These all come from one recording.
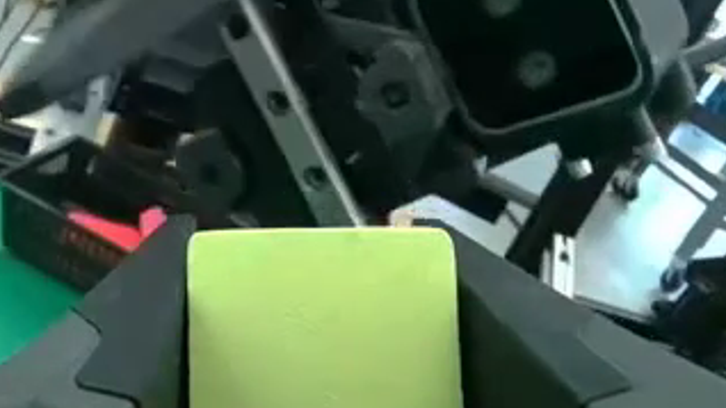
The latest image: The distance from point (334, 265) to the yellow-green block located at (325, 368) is 0.5in.
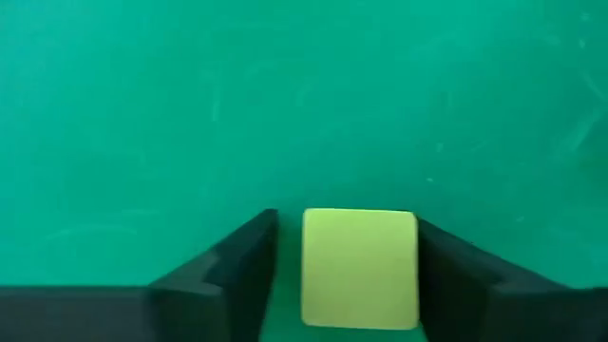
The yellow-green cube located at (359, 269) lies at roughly 3.1in from the camera.
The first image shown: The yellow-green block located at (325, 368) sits 3.4in from the camera.
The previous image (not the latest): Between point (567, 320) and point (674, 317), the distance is 31.8in.
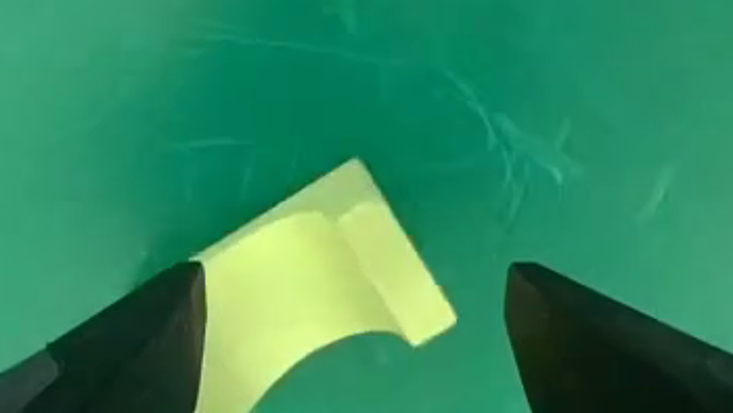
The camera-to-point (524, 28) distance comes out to 5.8in.
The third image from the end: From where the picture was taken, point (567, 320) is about 3.1in away.
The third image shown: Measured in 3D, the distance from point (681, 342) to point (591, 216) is 3.3in.
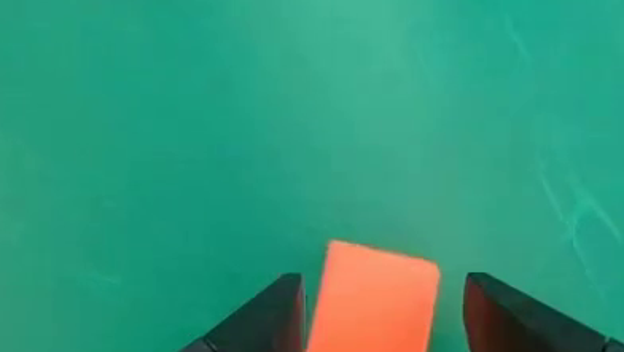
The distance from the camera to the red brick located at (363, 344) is 5.1in.
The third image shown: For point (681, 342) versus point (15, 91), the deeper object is point (15, 91).
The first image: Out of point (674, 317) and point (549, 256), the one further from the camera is point (674, 317).
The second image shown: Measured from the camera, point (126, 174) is 4.5in away.
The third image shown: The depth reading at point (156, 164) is 5.6in.
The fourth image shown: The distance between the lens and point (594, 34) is 6.5in.
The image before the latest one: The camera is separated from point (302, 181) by 5.8in.
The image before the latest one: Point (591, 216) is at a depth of 6.4in.
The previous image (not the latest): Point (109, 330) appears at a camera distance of 3.1in.
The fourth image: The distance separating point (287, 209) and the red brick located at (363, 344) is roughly 1.9in.
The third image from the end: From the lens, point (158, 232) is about 4.4in away.
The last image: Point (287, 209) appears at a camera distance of 6.3in.
